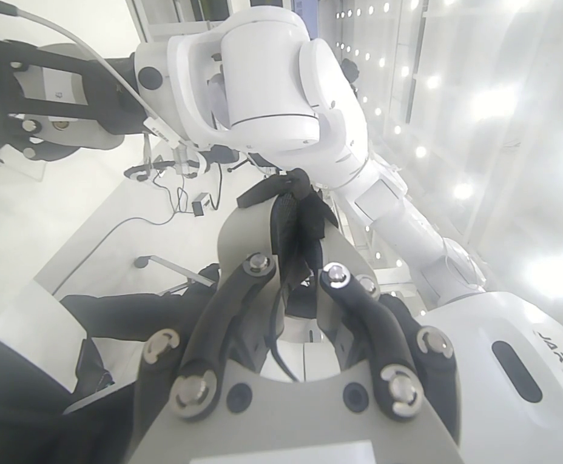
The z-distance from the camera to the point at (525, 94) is 325.5 cm.
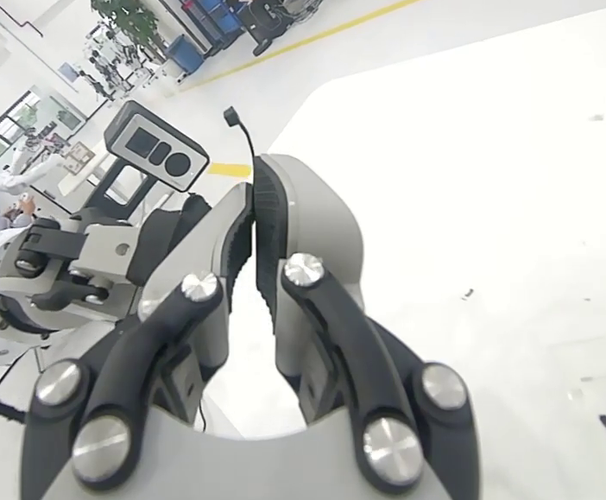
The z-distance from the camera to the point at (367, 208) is 48.8 cm.
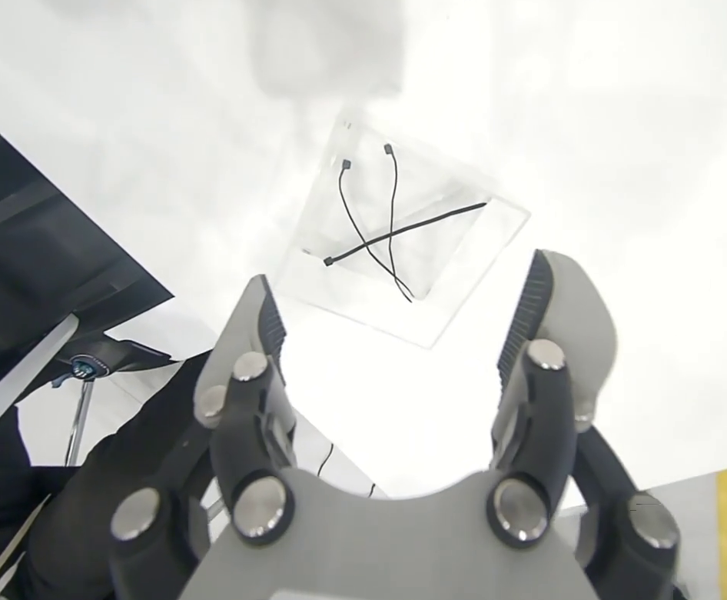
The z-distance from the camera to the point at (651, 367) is 23.9 cm.
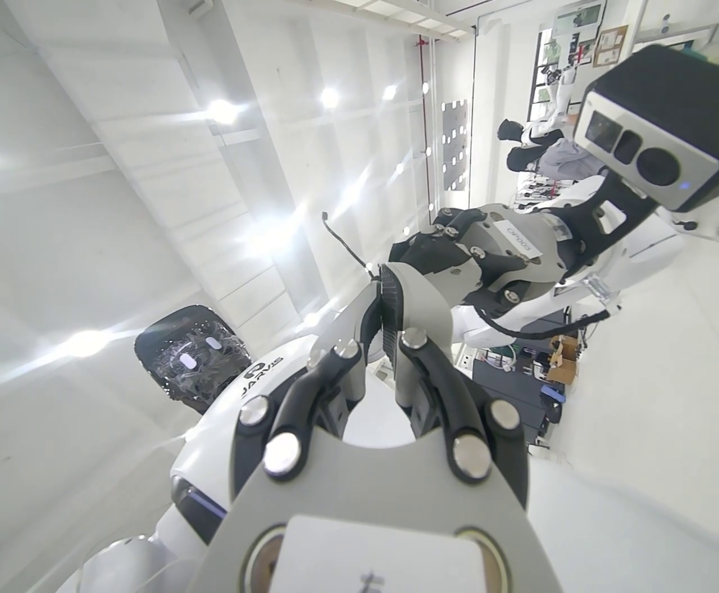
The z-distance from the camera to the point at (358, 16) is 433.2 cm.
